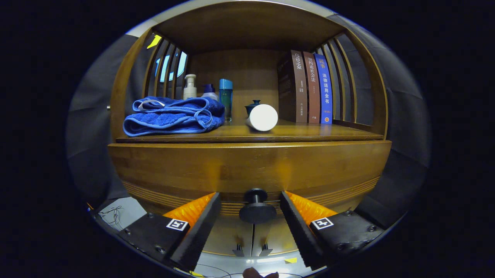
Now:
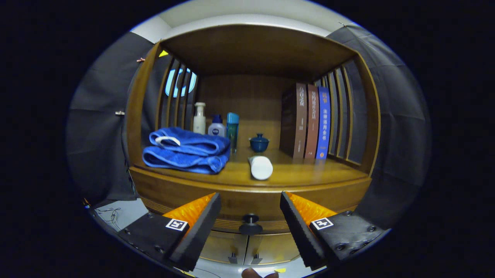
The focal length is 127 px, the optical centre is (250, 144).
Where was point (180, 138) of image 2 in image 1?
[165, 103]
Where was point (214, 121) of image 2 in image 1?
[205, 91]
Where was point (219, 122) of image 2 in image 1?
[212, 91]
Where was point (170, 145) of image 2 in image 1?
[154, 109]
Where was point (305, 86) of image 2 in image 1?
[301, 52]
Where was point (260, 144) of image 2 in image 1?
hidden
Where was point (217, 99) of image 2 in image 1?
[208, 74]
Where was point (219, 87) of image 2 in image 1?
[210, 61]
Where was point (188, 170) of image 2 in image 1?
[173, 132]
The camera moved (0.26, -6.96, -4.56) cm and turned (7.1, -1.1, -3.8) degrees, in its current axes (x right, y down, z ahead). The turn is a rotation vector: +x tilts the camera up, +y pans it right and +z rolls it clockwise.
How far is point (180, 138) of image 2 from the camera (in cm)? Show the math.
Match in image 1: (165, 103)
Lens distortion: too large to triangulate
Depth by eye ≈ 28.8 cm
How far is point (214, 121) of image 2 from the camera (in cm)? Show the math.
Match in image 1: (205, 91)
Lens distortion: too large to triangulate
Depth by eye ≈ 45.2 cm
